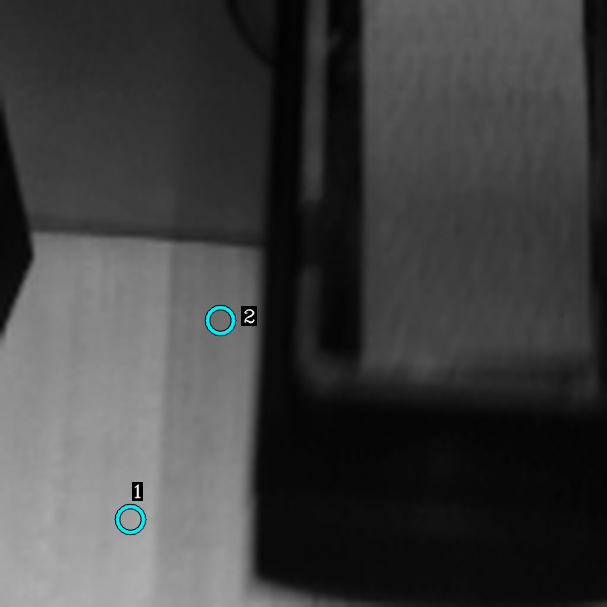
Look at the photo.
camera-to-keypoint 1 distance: 20.5 centimetres
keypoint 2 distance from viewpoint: 20.9 centimetres
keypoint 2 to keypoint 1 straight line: 6.0 centimetres
